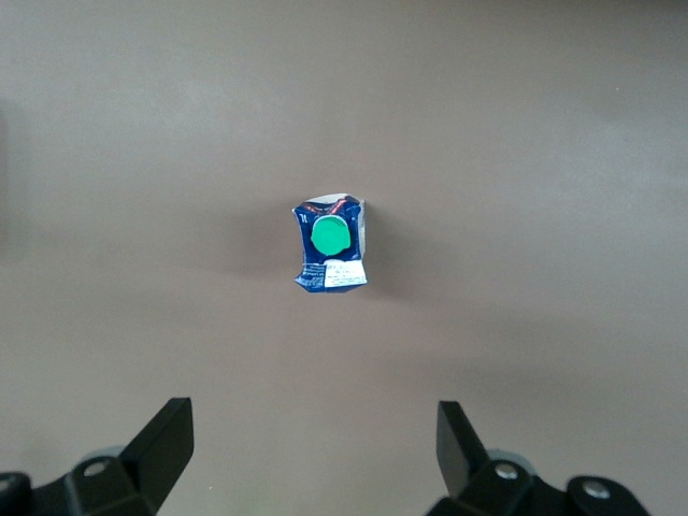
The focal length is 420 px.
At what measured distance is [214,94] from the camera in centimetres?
52.7

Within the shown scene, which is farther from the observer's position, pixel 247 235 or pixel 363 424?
pixel 363 424

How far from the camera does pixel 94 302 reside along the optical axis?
0.58m

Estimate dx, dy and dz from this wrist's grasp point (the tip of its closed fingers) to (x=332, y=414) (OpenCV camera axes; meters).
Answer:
(-0.009, 0.163, 0.435)

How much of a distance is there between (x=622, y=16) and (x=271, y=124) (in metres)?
0.45

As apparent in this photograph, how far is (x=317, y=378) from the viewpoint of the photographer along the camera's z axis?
59.0cm

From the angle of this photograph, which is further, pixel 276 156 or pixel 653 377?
pixel 653 377

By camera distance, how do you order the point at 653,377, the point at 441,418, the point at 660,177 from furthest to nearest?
the point at 653,377 → the point at 660,177 → the point at 441,418

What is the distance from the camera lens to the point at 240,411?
601 mm

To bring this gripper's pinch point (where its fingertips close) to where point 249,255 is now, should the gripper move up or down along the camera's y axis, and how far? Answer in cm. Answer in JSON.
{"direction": "up", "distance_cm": 6.6}

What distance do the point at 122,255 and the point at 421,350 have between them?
0.43 m

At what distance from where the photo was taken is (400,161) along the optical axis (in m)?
0.54

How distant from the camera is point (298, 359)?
1.921 ft

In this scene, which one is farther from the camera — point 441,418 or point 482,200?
point 482,200

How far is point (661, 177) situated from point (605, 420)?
343 millimetres

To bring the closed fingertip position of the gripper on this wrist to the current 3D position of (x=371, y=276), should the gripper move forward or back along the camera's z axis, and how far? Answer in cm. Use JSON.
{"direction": "forward", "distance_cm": 39.8}

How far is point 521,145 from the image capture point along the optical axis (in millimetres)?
528

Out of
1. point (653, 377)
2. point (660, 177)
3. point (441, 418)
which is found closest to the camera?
point (441, 418)

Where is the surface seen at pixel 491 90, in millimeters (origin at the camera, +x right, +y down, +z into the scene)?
(182, -211, 517)

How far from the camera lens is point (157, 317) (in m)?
0.58

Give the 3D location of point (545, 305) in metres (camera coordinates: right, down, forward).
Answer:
(0.270, 0.063, 0.563)

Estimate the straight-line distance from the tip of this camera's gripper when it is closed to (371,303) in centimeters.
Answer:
40.7

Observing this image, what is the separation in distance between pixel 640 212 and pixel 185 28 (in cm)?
62.7

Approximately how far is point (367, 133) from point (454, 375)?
0.35 metres

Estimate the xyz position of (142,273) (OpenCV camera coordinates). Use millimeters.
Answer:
(-281, 19, 570)

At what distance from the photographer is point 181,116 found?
532 mm

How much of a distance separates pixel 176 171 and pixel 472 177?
1.266 ft
